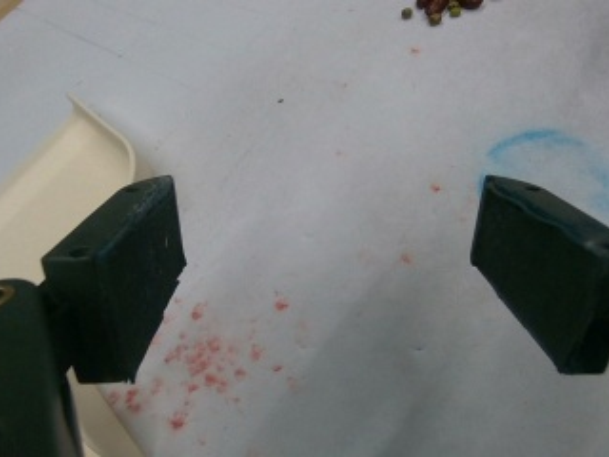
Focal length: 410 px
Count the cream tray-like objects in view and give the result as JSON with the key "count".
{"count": 1}
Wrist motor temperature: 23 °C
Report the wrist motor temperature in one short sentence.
The wrist motor temperature is 23 °C.
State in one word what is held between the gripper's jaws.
Nothing
How far from the spot at (598,419) is the cream dustpan at (8,204), in inches?
10.1 inches
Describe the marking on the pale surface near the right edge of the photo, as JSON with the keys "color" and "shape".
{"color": "blue", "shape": "curved line"}
